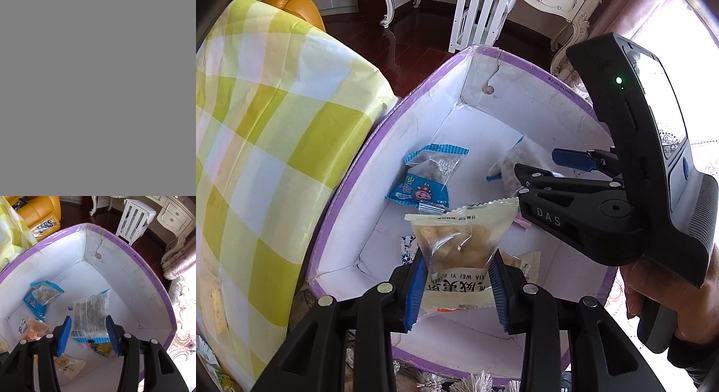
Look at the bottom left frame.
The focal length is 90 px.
### I want to know how far the orange packet at x=35, y=330 is from the camera. Use centimetres.
I'd say 13 cm.

### distance from camera to the white packet at x=68, y=365? Use centimetres.
Maybe 15 cm.

### Is the surface at x=69, y=281 located more distant from the camera compared to the surface at x=123, y=278?
yes

### For the surface at x=91, y=264 and the blue packet at x=41, y=298, whose distance to the camera is larger?
The surface at x=91, y=264 is deeper.

### How much distance lies between the white packet at x=68, y=365 and the blue packet at x=41, y=298, point to point? Use centimetres.
Roughly 15 cm.

